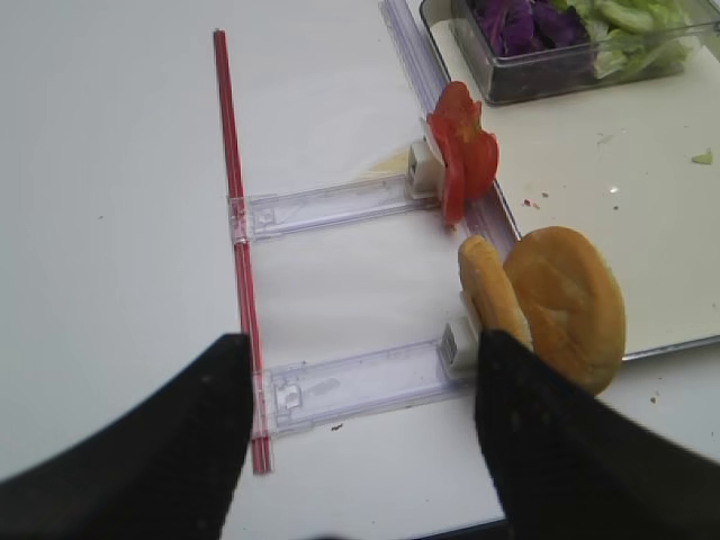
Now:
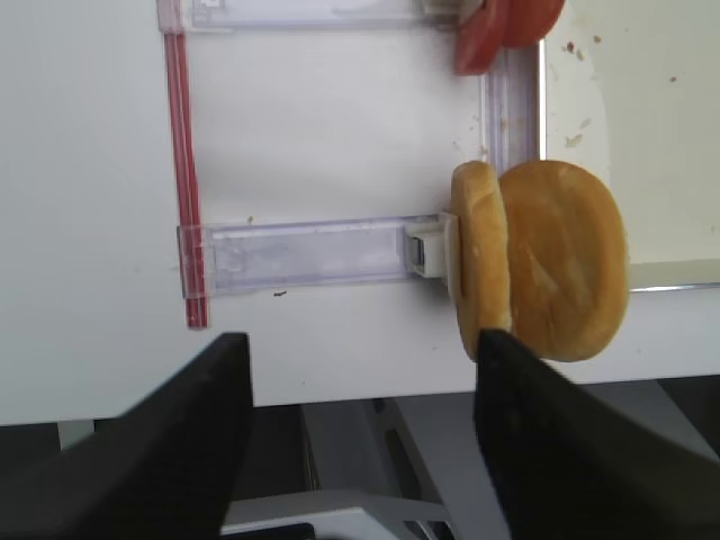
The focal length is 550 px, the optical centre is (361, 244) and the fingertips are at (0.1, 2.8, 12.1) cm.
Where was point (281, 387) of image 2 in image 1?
[353, 528]
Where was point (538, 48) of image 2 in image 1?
[494, 187]
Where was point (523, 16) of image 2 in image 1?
[475, 168]
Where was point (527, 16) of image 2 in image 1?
[477, 167]
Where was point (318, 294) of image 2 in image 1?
[372, 421]
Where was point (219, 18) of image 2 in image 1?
[272, 227]
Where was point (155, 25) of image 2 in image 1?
[228, 242]
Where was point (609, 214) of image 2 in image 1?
[575, 235]
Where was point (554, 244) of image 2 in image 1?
[549, 282]
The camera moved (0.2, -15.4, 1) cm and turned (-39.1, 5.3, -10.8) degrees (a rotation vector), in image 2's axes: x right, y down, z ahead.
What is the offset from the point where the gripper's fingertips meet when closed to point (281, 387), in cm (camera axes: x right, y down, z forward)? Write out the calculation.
Match in image 1: (353, 528)
Lens distortion: small
Corrected for the turn = (353, 528) rotated by (39.1, -5.3, 10.8) degrees = (289, 121)
Disparity in y = 121 - 387 = -266 px
Pixels from centre = 121 - 244 = -123 px
Depth = (focal length * move down - pixels from centre * move ahead) / disparity = (550 * (-15.4) - (-123) * 1) / (-266) = (-8470 - (-123)) / (-266) = -8347 / (-266) = 31.4 cm
Right of the camera = (x - centre x) * depth / focal length = (281 - 361) * 31.4 / 550 = -4.6 cm
Down from the camera = (y - centre y) * depth / focal length = (387 - 244) * 31.4 / 550 = 8.2 cm
From the fingertips = (right, down, depth) - fingertips = (-4.6, 8.2, 31.4) - (0.1, 2.8, 12.1) = (-4.7, 5.4, 19.3) cm
Would the fingertips close on that exact spot? no
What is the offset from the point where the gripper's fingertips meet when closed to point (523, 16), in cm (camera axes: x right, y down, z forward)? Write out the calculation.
Match in image 1: (475, 168)
Lens distortion: small
Corrected for the turn = (475, 168) rotated by (39.1, -5.3, 10.8) degrees = (520, -300)
Disparity in y = -300 - 16 = -316 px
Pixels from centre = -300 - 244 = -544 px
Depth = (focal length * move down - pixels from centre * move ahead) / disparity = (550 * (-15.4) - (-544) * 1) / (-316) = (-8470 - (-544)) / (-316) = -7926 / (-316) = 25.1 cm
Right of the camera = (x - centre x) * depth / focal length = (523 - 361) * 25.1 / 550 = 7.4 cm
Down from the camera = (y - centre y) * depth / focal length = (16 - 244) * 25.1 / 550 = -10.4 cm
From the fingertips = (right, down, depth) - fingertips = (7.4, -10.4, 25.1) - (0.1, 2.8, 12.1) = (7.3, -13.2, 13.0) cm
Would the fingertips close on that exact spot? no
